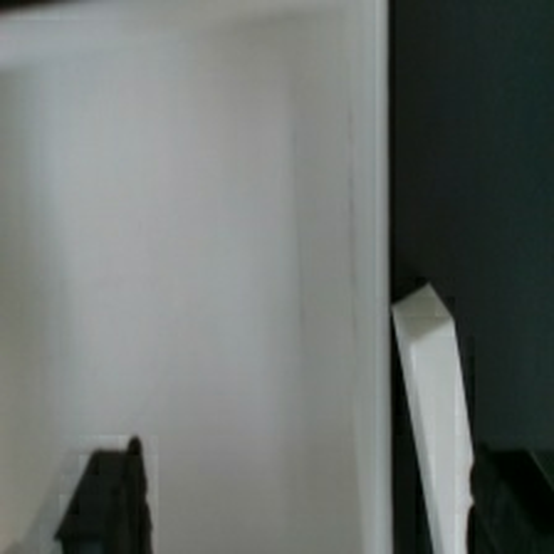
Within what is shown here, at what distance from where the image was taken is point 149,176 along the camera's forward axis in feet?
0.631

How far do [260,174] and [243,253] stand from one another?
24 millimetres

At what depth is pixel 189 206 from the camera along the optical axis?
0.639 ft

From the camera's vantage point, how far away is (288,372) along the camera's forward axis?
210 millimetres

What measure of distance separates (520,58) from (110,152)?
0.199 m

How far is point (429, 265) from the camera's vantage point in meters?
0.203

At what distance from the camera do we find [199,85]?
0.186 m

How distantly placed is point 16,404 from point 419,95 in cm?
23.0

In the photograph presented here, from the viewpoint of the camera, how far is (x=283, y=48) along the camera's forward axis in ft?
0.604

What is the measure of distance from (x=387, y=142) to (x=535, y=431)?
12.8 cm

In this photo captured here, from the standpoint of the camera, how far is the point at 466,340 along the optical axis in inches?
8.24

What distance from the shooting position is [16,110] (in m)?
0.187

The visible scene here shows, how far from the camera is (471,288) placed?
205 millimetres

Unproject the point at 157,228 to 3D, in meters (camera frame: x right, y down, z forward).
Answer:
(-0.062, -0.012, 0.196)

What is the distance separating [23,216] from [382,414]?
194 millimetres

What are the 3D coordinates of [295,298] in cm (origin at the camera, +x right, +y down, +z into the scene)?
(0.8, 0.7, 20.3)

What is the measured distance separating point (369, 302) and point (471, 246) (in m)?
0.054

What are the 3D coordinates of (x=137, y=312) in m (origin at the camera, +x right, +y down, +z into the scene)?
(-0.075, 0.012, 0.203)
